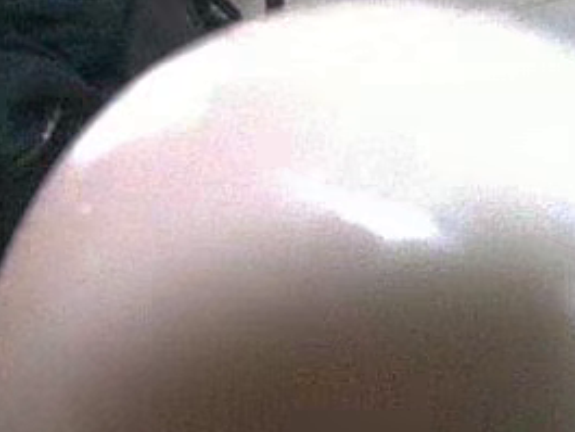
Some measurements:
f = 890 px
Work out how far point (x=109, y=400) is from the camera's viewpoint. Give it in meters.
Close to 0.052 meters.
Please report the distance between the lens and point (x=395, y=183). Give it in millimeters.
Roughly 52 millimeters from the viewpoint.
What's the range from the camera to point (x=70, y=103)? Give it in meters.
About 0.923 meters.
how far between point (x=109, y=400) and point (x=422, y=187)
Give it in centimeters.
Around 2.2 centimeters.
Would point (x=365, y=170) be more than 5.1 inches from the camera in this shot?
No
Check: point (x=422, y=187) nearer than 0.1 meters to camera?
Yes
